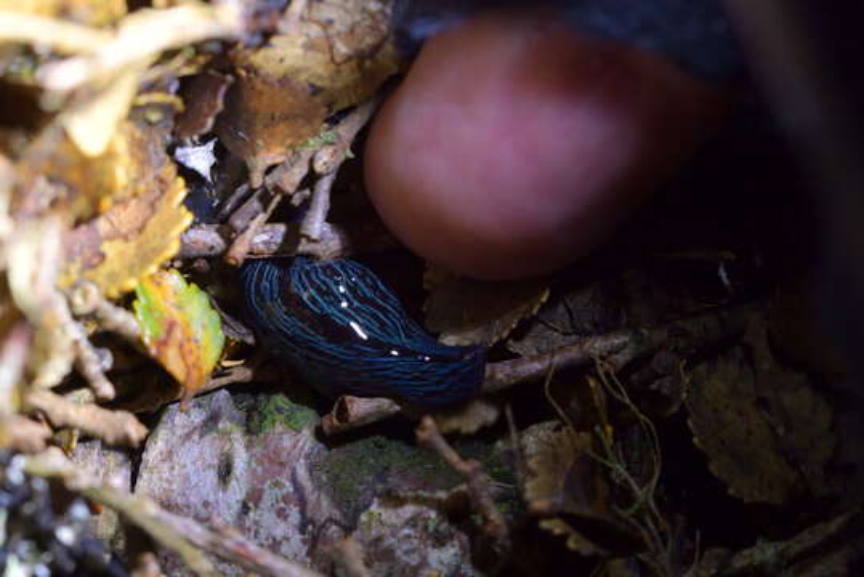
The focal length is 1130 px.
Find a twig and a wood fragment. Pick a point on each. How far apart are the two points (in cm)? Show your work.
Twig: at (569, 356), depth ≈ 9.9 cm
Wood fragment: at (472, 481), depth ≈ 8.9 cm
Difference in the image plane ≈ 1.3 cm
Depth difference = 9.9 − 8.9 = 1.0 cm
Straight-line distance = √(difference in the image plane² + depth difference²) = √(1.3² + 1.0²) = 1.6 cm
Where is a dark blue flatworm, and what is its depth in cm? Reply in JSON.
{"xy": [355, 334], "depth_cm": 9.9}
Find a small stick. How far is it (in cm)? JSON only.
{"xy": [88, 419], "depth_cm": 8.0}
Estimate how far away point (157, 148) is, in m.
0.084
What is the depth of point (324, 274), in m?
0.100
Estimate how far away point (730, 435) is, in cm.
9.5
